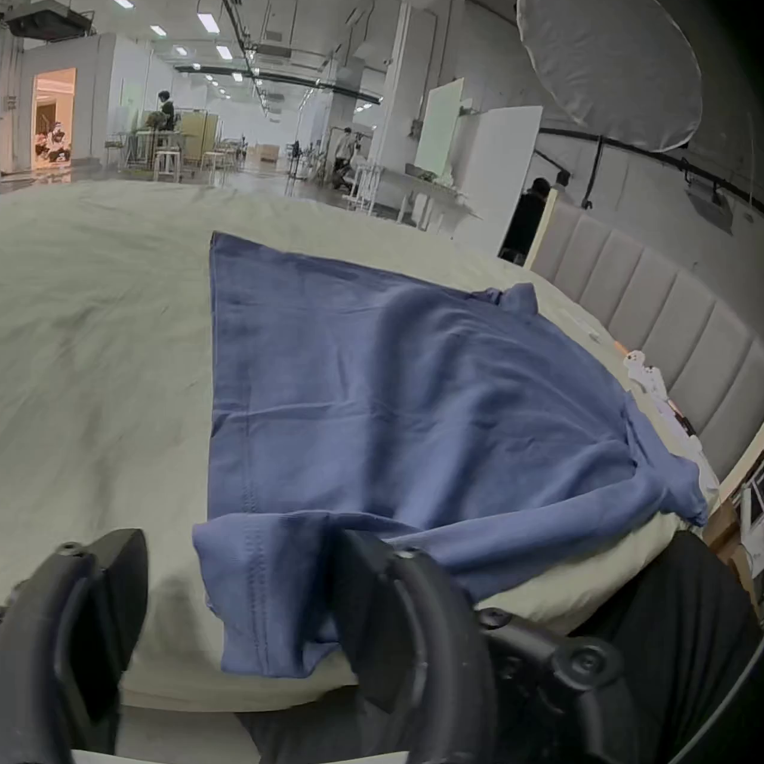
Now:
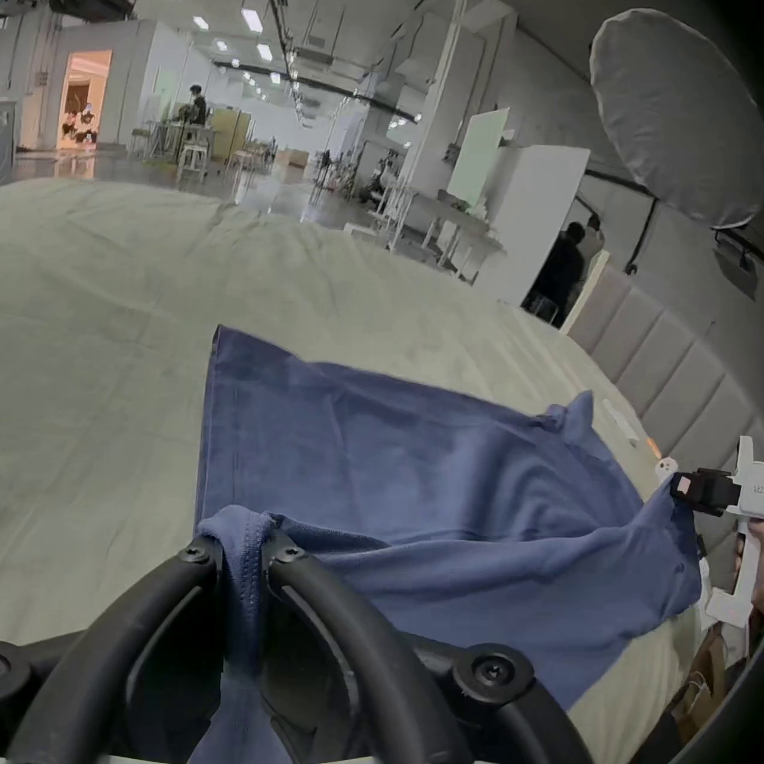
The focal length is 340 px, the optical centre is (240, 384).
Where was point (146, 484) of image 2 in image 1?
[182, 292]
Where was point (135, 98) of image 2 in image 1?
[104, 112]
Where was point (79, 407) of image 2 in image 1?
[133, 272]
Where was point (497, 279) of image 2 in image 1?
[468, 240]
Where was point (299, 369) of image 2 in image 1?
[270, 251]
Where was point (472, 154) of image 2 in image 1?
[434, 126]
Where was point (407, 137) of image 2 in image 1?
[373, 120]
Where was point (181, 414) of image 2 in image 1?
[197, 271]
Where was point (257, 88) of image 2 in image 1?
[221, 88]
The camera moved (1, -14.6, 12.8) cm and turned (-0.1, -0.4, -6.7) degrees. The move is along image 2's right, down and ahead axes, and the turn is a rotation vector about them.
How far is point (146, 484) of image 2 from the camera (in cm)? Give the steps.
In image 1: (182, 292)
Lens distortion: small
Corrected for the turn = (182, 292) rotated by (0.1, 0.4, 6.7) degrees = (196, 285)
Shift in y = 285 - 484 = -199 px
Pixels from centre = 285 - 384 = -99 px
Depth = (focal length × move down - pixels from centre × move ahead) / shift = (340 × (-14.6) - (-99) × 12.8) / (-199) = (-4964 - (-1267.2)) / (-199) = -3696.8 / (-199) = 18.6 cm
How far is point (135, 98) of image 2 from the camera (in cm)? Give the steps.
In image 1: (104, 112)
Lens distortion: too large to triangulate
Depth by eye ≈ 473.1 cm
